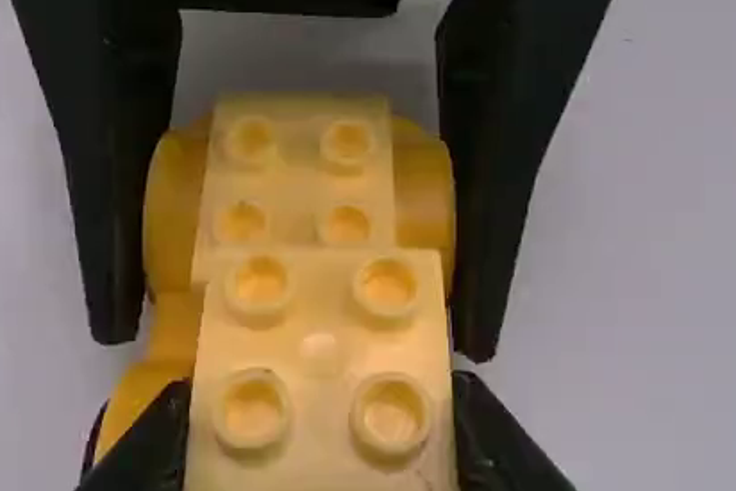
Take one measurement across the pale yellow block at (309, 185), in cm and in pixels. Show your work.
Physical size ≈ 3.2 cm
Endpoints: (201, 191), (394, 182)
Apparent size = √((394 − 201)² + (191 − 182)²) = 193 px
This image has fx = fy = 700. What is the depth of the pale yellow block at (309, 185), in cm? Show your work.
Distance = focal length × physical size ÷ apparent size = 700 × 3.2 ÷ 193 = 11.6 cm
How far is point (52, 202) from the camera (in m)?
0.16
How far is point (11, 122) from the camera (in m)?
0.17
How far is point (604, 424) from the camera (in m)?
0.13
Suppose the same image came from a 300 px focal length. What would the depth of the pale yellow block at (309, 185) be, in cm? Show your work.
Distance = focal length × physical size ÷ apparent size = 300 × 3.2 ÷ 193 = 5.0 cm
